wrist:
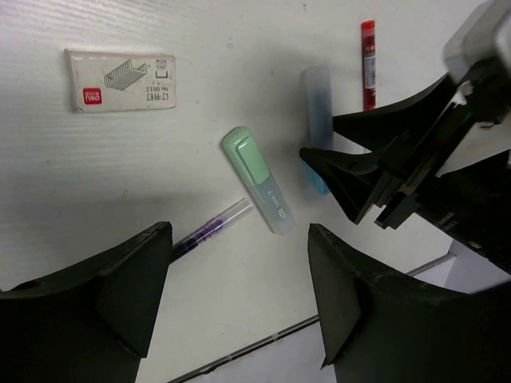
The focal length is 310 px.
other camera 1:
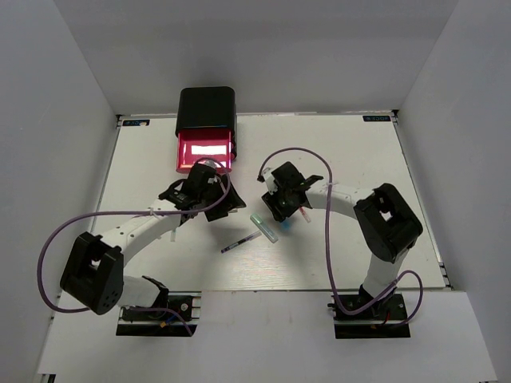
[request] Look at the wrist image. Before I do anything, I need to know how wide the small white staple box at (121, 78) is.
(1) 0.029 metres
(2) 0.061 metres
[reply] (1)
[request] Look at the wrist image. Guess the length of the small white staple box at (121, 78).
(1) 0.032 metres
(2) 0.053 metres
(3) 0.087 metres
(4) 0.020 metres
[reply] (2)
